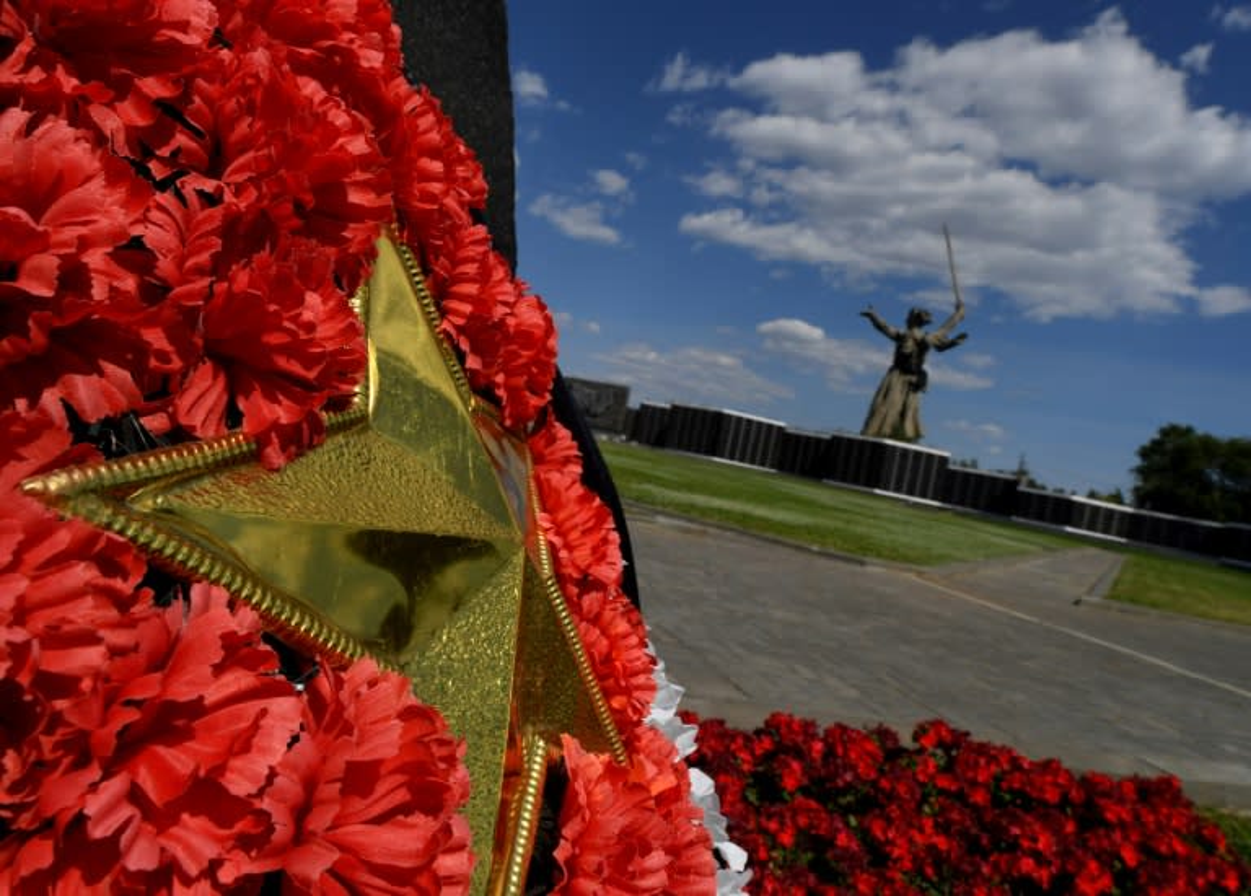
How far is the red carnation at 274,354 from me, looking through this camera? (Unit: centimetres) About 52.8 cm
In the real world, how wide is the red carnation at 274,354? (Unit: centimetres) About 8.0 cm
